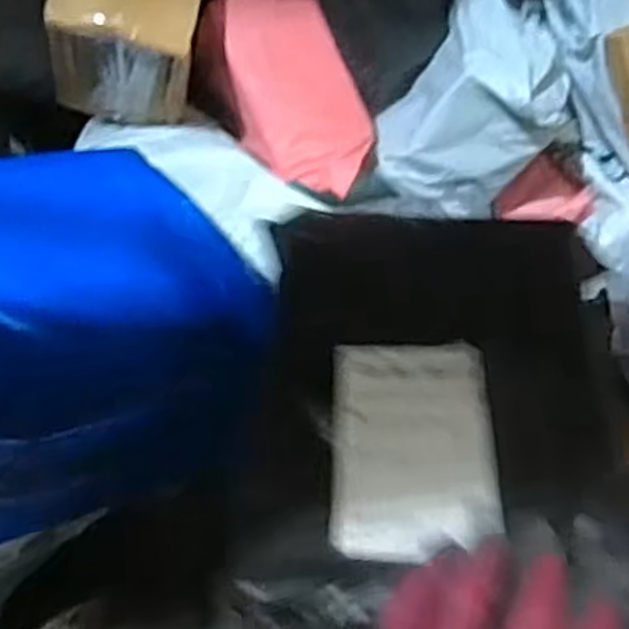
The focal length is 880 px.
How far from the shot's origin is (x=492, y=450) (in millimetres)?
452

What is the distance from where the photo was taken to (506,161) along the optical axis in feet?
2.704

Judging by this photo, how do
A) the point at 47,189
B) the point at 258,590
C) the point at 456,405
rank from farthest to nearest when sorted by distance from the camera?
the point at 47,189, the point at 456,405, the point at 258,590

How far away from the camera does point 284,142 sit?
81.4 centimetres

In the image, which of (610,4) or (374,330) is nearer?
(374,330)

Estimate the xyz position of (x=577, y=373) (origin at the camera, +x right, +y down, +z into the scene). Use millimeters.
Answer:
(146, 33, 485)

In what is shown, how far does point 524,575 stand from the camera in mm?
386

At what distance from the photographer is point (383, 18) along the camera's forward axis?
2.749 ft

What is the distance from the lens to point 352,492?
433 mm

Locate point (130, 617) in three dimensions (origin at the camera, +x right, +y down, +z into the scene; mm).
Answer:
(-139, 229, 704)

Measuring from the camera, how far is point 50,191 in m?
0.719

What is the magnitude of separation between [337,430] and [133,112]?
50.8 cm

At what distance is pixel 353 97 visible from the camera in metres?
0.834

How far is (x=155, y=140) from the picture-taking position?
866 mm

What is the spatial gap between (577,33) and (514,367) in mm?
459

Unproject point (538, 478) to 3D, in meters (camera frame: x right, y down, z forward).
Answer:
(0.111, 0.081, 0.438)

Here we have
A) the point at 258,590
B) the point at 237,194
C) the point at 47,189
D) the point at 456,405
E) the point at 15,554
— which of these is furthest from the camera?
the point at 237,194

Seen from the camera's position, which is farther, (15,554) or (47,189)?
(47,189)

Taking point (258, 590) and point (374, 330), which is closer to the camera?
point (258, 590)

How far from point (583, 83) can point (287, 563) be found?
0.605 m

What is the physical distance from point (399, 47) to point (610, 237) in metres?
0.281

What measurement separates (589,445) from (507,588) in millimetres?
106

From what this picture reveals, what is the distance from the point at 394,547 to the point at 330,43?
0.555m
